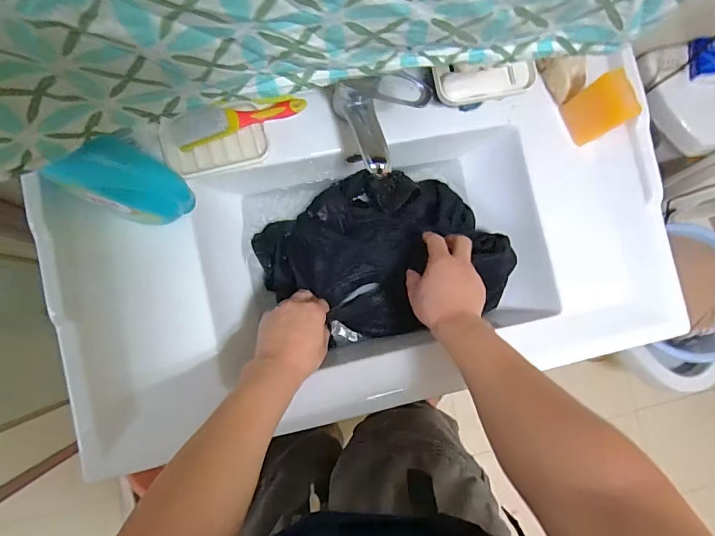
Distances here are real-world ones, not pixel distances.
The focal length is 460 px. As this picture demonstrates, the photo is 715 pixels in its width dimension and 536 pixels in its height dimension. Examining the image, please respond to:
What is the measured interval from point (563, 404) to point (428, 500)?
237 millimetres

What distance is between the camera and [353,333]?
2.238 feet

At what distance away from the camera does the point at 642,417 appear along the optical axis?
1.843 meters

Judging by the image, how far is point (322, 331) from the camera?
1.814ft

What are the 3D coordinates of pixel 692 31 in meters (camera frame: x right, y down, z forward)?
(0.574, -0.405, 0.784)

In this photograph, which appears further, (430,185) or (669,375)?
(669,375)

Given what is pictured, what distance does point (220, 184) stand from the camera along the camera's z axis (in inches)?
25.75

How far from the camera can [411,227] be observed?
0.702 metres

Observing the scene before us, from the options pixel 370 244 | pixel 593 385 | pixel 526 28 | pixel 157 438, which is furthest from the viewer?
pixel 593 385

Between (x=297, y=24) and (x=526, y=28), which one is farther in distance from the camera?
(x=526, y=28)

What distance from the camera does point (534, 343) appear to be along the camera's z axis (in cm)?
75.8

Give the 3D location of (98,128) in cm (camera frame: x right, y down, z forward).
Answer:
(-17.8, -9.6, 31.5)

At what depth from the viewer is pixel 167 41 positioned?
0.252 metres

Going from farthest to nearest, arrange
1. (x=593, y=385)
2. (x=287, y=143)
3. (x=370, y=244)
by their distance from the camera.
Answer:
(x=593, y=385) > (x=370, y=244) > (x=287, y=143)

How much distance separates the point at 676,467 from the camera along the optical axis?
1.772m

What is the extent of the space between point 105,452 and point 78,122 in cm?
40.1

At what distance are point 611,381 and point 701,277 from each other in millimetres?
583

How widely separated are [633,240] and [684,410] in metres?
1.421

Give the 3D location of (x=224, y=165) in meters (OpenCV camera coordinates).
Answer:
(-0.173, -0.133, 0.594)

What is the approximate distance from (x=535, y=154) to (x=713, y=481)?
169.8 cm

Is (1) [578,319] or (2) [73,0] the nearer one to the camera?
(2) [73,0]

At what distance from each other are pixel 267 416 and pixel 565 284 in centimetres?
51.9

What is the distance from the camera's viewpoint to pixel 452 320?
1.728 ft
